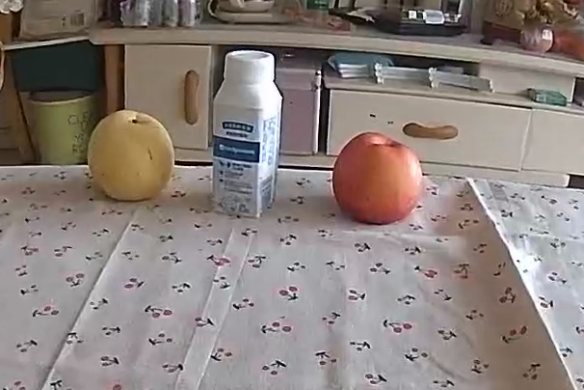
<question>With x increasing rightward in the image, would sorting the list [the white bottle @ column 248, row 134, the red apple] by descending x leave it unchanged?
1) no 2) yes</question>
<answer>1) no</answer>
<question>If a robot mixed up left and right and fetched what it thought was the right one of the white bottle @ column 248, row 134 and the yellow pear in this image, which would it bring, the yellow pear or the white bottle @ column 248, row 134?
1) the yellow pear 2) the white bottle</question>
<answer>1) the yellow pear</answer>
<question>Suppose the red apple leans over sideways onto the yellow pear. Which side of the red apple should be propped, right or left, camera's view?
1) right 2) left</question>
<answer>2) left</answer>
